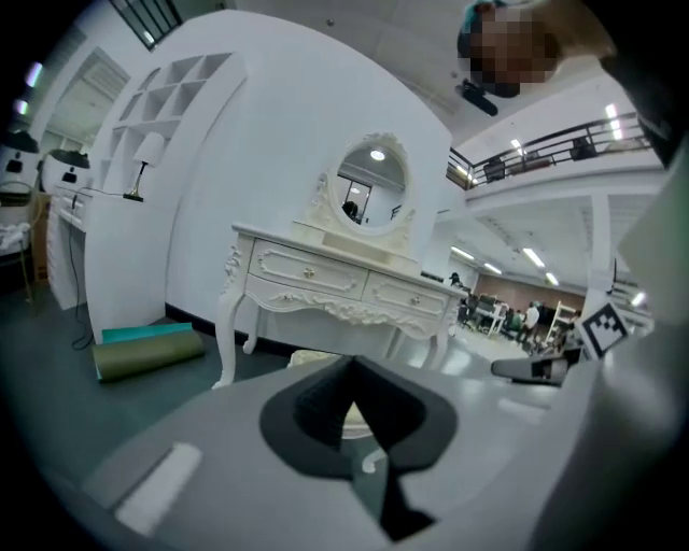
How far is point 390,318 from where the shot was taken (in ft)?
1.948

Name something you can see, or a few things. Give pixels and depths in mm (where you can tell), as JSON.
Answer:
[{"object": "stool", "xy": [310, 356], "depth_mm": 559}, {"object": "oval mirror", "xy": [371, 185]}, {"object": "table", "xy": [334, 285], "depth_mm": 543}]

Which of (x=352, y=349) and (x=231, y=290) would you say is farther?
(x=352, y=349)

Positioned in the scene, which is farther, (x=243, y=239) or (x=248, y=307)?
(x=248, y=307)

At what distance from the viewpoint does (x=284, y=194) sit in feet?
2.678

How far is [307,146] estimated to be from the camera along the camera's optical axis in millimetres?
790

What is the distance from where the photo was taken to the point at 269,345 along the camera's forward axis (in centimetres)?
94.3

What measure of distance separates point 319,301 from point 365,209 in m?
0.675

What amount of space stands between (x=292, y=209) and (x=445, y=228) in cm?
438.4

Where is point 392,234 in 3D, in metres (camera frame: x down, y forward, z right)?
(-0.252, 0.945, 0.256)

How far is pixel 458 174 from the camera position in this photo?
2766 mm

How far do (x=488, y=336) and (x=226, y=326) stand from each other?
5.884m

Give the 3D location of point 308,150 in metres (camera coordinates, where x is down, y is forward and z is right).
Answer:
(-0.733, 0.795, -0.240)

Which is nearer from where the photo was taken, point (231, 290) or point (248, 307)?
point (231, 290)

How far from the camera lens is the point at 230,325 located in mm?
490

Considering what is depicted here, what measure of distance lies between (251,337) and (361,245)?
2.665ft

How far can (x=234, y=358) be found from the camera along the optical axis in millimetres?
533

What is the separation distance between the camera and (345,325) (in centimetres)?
101.8
